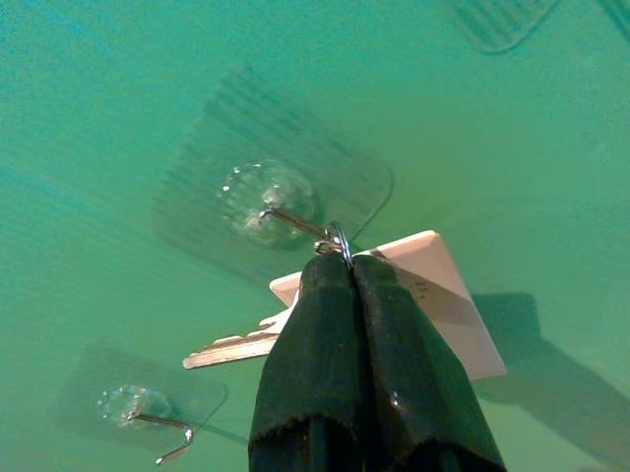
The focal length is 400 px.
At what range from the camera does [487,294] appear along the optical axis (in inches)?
6.14

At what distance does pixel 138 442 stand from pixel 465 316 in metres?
0.159

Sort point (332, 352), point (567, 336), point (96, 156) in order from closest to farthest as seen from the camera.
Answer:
point (332, 352), point (96, 156), point (567, 336)

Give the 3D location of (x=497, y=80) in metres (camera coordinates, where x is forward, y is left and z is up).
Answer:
(0.115, -0.052, 0.045)

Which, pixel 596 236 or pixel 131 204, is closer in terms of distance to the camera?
pixel 131 204

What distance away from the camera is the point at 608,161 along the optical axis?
5.19 inches

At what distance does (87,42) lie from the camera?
3.92 inches

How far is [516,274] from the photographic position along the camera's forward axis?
0.499ft

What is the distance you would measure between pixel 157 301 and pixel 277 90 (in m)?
0.086

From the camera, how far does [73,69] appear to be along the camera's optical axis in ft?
0.336

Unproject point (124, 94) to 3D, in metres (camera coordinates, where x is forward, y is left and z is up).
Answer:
(0.107, 0.052, 0.037)

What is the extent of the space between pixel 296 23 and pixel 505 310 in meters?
0.132

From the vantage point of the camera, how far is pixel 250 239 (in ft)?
0.438

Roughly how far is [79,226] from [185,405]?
9.4 cm

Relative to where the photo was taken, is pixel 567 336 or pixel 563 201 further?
pixel 567 336

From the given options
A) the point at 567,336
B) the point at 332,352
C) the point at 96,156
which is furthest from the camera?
the point at 567,336

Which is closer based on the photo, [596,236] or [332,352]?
[332,352]

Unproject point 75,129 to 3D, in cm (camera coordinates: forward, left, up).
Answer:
(11.0, 6.7, 2.9)

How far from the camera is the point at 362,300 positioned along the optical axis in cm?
7.9

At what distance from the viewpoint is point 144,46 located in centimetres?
10.1

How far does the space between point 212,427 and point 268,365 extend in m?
0.143

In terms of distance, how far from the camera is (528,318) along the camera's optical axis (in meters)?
0.167

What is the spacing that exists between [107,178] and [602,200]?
163 millimetres
